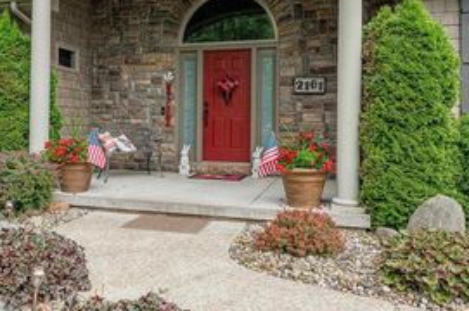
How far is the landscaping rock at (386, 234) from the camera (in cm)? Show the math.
Edge pixels: (374, 233), (400, 234)
True span: about 25.4 cm
Span in pixels = sqrt((400 - 374)^2 + (234 - 233)^2) = 26 px
Focal length: about 450 px
Distance = focal length * true span / span in pixels = 450 * 25.4 / 26 = 439.6 cm
